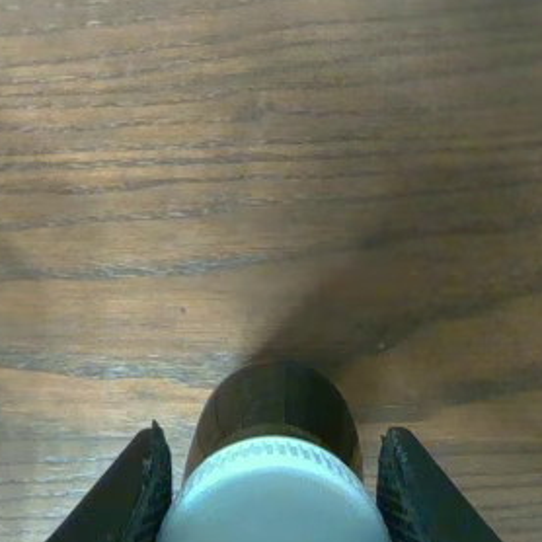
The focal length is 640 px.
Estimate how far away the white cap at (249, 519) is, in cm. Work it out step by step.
Actual size ≈ 2.8 cm
Edge pixels: (166, 519), (381, 519)
Apparent size = 381 - 166 = 215 px
Distance = focal length × actual size / apparent size = 640 × 2.8 / 215 = 8.3 cm
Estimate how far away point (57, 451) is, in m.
0.185
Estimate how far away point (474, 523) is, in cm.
6.6
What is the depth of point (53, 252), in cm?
19.7
